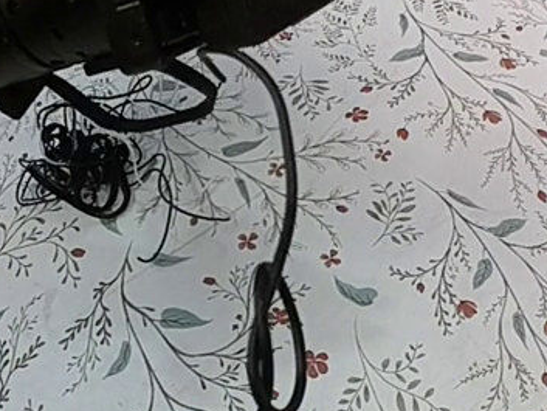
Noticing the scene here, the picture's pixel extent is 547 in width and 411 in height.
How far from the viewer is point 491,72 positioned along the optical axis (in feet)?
1.350

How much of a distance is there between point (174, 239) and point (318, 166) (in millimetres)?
111

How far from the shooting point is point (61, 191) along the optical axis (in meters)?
0.366

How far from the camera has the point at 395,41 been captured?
452 millimetres

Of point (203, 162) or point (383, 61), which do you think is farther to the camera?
point (383, 61)

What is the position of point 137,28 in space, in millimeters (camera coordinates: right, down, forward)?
(-34, -45, 125)

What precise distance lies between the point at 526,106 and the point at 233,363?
295 mm

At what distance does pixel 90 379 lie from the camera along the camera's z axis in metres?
0.288

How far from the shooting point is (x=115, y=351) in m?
0.298

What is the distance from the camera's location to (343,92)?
41.5 cm

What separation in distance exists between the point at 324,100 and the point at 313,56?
0.197 feet

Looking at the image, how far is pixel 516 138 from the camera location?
0.363 m

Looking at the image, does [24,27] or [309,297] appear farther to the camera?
[309,297]

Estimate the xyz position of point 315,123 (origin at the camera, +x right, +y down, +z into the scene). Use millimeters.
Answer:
(32, -62, 397)

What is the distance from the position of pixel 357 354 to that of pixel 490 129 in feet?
0.662

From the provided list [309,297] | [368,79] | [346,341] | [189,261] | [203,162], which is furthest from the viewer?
[368,79]

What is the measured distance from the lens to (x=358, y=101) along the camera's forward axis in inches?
16.00

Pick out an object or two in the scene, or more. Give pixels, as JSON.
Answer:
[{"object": "thin black cable", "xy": [271, 269]}]
